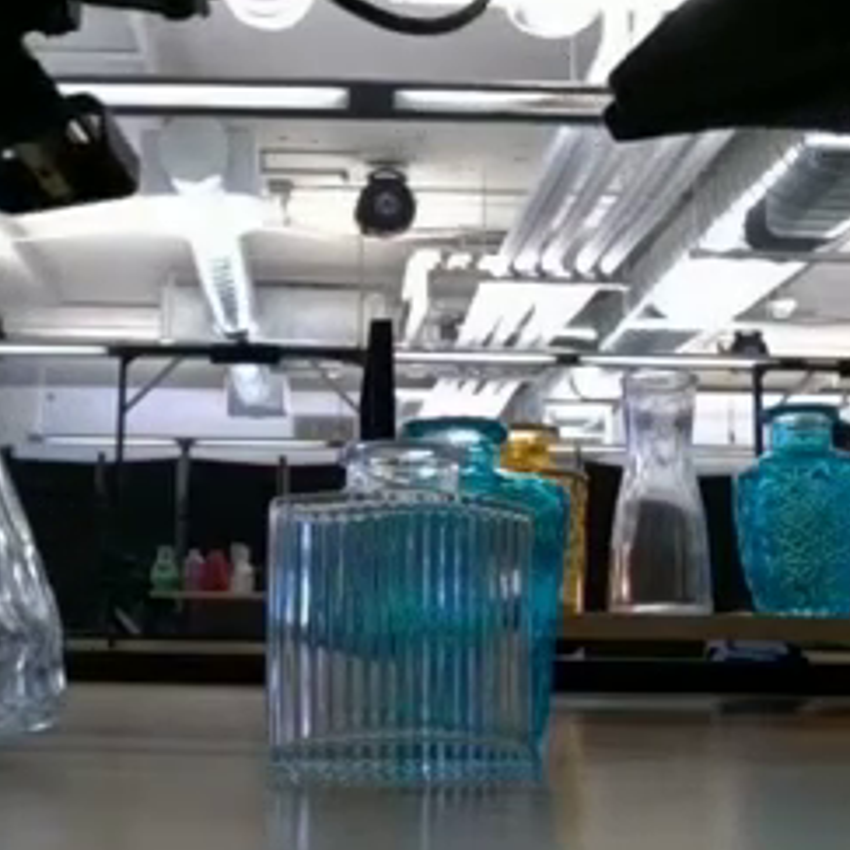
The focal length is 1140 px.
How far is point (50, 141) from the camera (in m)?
0.390
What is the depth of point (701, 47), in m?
0.310
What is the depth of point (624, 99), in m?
0.320
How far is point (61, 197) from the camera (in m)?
0.408
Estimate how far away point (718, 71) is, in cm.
30.9
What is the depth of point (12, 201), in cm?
41.6
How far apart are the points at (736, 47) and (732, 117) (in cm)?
4.2
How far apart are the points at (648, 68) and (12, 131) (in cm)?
18.4
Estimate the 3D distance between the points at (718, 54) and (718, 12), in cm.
1.1
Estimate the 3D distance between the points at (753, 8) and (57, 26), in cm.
20.3
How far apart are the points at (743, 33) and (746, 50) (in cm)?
0.5
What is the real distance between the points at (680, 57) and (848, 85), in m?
0.065
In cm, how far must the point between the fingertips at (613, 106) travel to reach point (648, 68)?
2.1
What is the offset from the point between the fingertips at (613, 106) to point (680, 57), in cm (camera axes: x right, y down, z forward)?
1.2, -0.5, -2.4
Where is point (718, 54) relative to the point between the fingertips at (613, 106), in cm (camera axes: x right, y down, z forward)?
2.1, -0.4, -2.8
